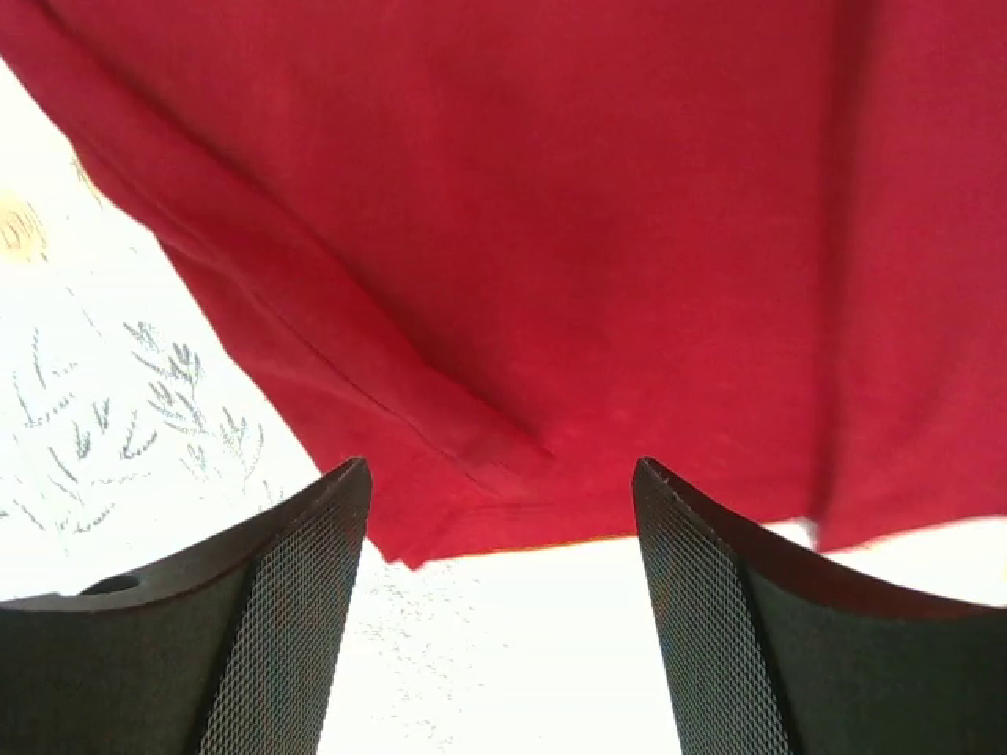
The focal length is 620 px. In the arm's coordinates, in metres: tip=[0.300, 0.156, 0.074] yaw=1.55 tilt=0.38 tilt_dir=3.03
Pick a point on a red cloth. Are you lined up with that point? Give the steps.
Red cloth: at (520, 247)
Where the gripper would land: (494, 361)
Error right in the image ≈ 0.007 m
Error up in the image ≈ 0.037 m
Image right, in the arm's axes = (cos(yaw), sin(yaw)) = (cos(1.55), sin(1.55)) = (0.021, 1.000)
Image up, in the arm's axes = (-sin(yaw), cos(yaw)) = (-1.000, 0.021)
Move = error right × image right + error up × image up = 0.007 × (0.021, 1.000) + 0.037 × (-1.000, 0.021) = (-0.037, 0.008) m
New position = tip + move = (0.300, 0.156) + (-0.037, 0.008) = (0.263, 0.164) m
Distance to move = √((-0.037)² + 0.008²) = 0.038 m
Lined up (within 0.02 m)? 0.038 ≥ 0.02, so no
